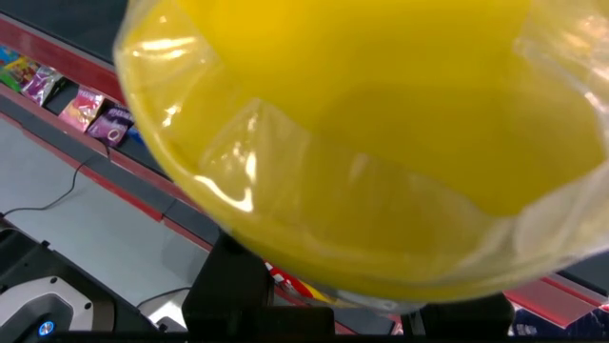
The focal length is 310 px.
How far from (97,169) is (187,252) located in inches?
20.89

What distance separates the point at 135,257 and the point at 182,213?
24.4 centimetres

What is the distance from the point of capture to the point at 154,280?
1122mm

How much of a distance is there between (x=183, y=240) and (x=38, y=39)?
34.43 inches

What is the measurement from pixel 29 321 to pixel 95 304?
0.066 meters

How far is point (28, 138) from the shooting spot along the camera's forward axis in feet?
4.716

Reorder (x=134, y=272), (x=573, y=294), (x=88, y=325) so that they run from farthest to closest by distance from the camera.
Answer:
(x=134, y=272)
(x=88, y=325)
(x=573, y=294)

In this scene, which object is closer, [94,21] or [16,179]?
[94,21]

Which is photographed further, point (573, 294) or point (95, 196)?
point (95, 196)

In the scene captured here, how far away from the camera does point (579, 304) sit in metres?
0.233

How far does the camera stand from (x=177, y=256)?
1142mm

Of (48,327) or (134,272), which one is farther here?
(134,272)

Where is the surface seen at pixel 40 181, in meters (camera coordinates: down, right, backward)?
(0.040, -1.133, -1.338)

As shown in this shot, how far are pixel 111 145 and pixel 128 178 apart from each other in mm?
462

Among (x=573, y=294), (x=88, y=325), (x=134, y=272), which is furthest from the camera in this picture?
(x=134, y=272)

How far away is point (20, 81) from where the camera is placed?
90.5 cm

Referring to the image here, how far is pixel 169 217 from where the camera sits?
1.146 meters

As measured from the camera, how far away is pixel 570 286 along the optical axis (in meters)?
0.230

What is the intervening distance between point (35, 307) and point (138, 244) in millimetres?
887

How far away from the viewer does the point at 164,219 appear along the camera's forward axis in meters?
1.158

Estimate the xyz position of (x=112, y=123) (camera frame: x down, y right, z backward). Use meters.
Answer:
(-0.131, -0.515, -0.838)

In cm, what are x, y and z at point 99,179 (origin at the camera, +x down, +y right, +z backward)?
(3.0, -83.8, -127.5)

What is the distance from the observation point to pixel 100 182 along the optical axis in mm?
1282
